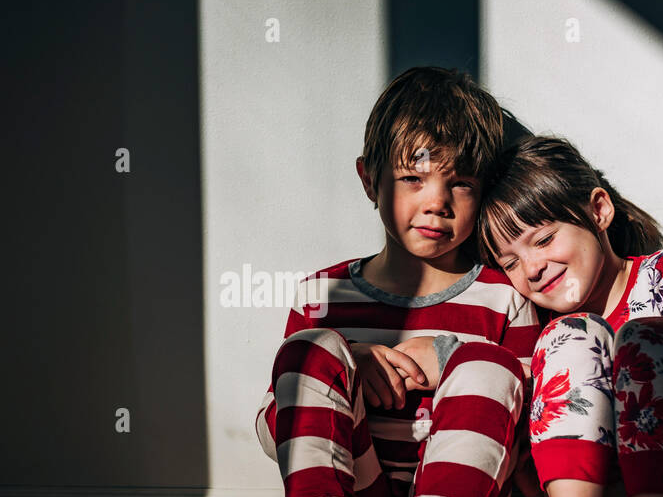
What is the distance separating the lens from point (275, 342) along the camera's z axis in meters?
1.73

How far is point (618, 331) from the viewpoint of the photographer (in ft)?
4.65

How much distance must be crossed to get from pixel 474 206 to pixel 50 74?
2.48 ft

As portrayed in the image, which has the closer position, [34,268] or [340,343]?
[340,343]

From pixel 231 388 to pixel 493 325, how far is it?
0.48 metres

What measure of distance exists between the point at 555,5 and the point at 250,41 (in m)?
0.50

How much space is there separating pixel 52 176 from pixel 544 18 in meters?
0.87

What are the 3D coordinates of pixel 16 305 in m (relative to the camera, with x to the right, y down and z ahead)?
(-0.56, 0.10, 1.74)

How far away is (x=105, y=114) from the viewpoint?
1.72 metres

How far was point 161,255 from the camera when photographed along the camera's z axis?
1729 millimetres

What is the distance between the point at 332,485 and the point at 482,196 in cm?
51

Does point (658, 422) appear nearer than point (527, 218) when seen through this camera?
Yes

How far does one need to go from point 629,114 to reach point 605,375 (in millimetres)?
539

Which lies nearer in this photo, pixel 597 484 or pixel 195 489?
pixel 597 484

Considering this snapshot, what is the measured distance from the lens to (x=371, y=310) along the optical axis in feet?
5.17

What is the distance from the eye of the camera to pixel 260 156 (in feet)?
5.63

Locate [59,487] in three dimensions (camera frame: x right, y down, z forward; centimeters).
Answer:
(-49, 43, 174)

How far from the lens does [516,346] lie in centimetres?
156

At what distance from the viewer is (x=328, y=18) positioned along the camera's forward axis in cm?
170

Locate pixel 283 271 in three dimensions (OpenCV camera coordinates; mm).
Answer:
(-83, 40, 1725)

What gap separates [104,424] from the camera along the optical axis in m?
1.74
